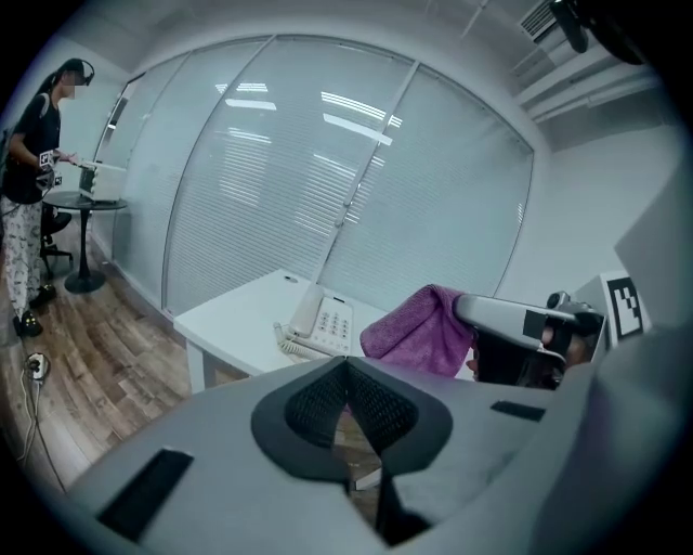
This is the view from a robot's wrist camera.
Relative to the camera, is pixel column 262, row 203 farther off than the cloth at column 421, row 328? Format: JSON
Answer:
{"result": true}
How far do you reckon the cloth at column 421, row 328 is from pixel column 375, row 266? Report lengths in metres. No need to be exact. Format: JSON
Answer:
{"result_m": 0.71}
Which is farther away in this picture, pixel column 303, row 291 or pixel column 399, row 300? Format: JSON
Answer:
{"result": "pixel column 399, row 300"}
Depth estimate for pixel column 375, row 266, please. Report lengths in metres. No need to be exact. Format: JSON
Answer:
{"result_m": 0.85}
I'd like the distance from the camera to pixel column 210, row 229. Report lengths in metres. No need to be exact. Format: JSON
Answer:
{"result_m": 0.79}
Distance of pixel column 302, row 226 from the lens? Report lengths in metres. No need to be exact. Format: JSON
Answer:
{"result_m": 0.80}
Pixel column 270, row 140 is how far from the camera? Report lengths in metres. No need to be exact. Format: JSON
Answer:
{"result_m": 0.70}
